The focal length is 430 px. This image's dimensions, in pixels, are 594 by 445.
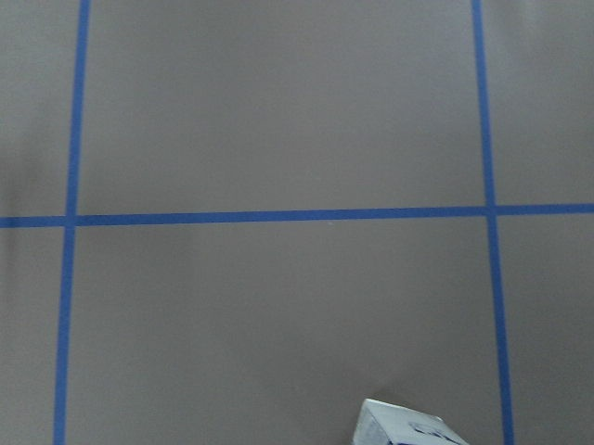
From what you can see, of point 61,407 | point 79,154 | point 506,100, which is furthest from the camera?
point 506,100

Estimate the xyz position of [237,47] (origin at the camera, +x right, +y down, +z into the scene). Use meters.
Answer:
(-0.061, -0.179, 0.436)

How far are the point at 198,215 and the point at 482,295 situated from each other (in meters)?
0.282

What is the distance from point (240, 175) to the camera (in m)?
0.418

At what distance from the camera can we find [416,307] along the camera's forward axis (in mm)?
409

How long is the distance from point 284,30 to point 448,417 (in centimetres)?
40.9

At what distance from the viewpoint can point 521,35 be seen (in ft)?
1.487

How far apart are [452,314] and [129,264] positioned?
1.008ft

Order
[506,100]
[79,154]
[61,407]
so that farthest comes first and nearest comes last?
[506,100]
[79,154]
[61,407]

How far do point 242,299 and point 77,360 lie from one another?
0.514 ft

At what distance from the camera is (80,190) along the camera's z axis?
40.9cm

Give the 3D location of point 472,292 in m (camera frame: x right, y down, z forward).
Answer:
(0.168, 0.065, 0.414)

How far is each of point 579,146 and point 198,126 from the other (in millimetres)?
386

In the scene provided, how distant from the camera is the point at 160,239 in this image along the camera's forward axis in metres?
0.406

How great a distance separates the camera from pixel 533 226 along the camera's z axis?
42.6 centimetres

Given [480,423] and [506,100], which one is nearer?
[480,423]

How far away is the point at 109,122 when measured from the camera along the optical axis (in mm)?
419

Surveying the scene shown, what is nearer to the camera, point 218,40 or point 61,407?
point 61,407

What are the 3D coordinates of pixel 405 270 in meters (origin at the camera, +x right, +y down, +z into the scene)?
(0.103, 0.043, 0.414)

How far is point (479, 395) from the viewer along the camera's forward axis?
40.1 cm

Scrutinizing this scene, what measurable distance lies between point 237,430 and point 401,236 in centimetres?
23.4

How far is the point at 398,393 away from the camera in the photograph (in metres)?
0.397

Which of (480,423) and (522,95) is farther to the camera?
(522,95)
